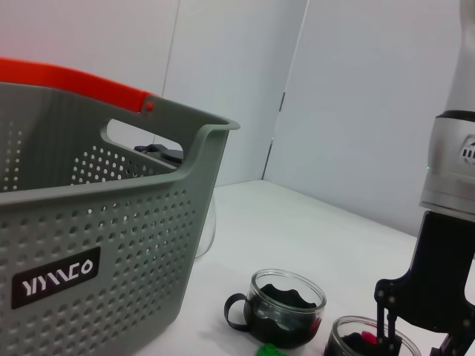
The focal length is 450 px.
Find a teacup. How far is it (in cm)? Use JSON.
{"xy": [286, 307], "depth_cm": 40.6}
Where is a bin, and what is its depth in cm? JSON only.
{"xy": [90, 245], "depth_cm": 27.4}
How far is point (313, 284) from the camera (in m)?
0.494
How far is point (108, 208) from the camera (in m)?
0.276
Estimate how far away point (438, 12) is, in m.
0.852
